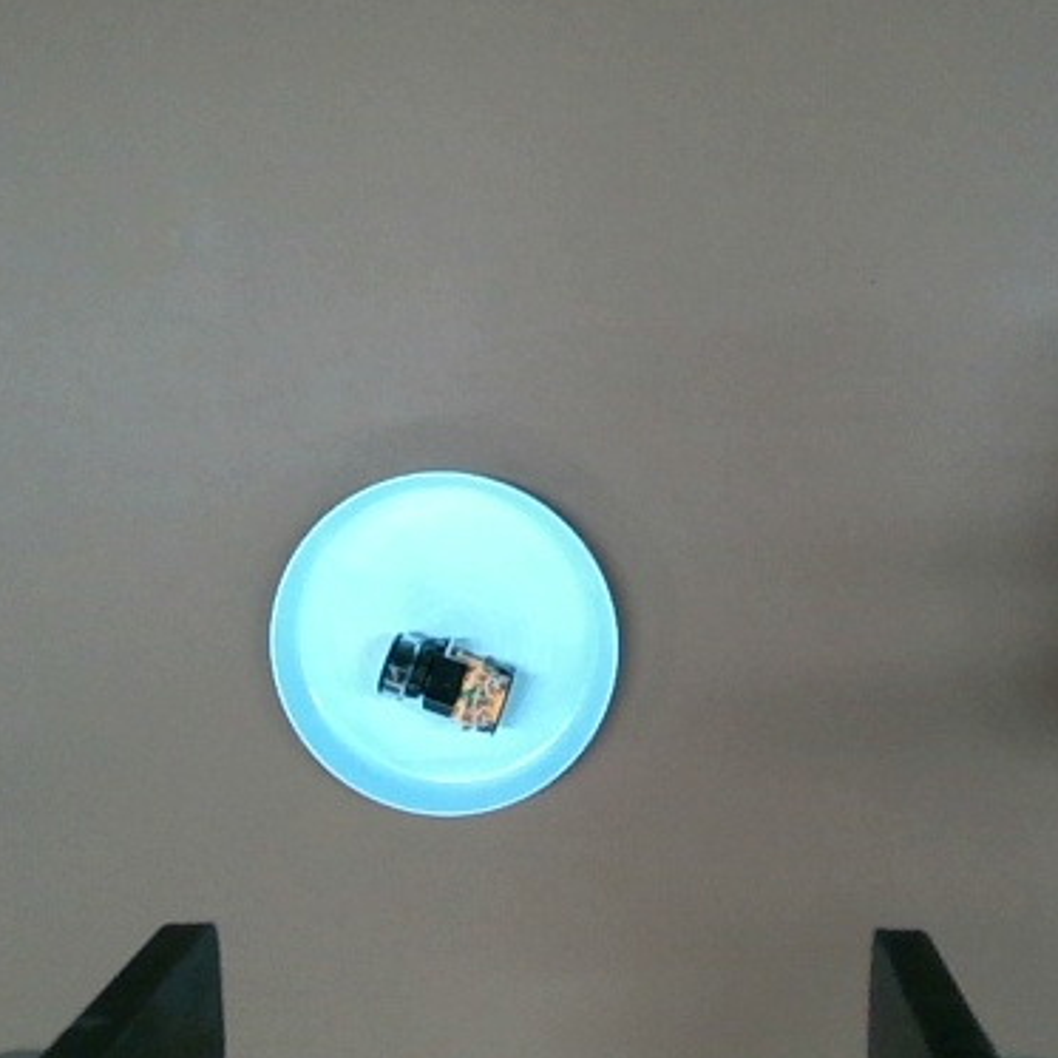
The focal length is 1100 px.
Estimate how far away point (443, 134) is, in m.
0.571
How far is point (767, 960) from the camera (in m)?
0.622
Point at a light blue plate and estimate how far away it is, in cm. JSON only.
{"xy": [446, 554], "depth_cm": 59.4}
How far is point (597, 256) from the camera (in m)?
0.578
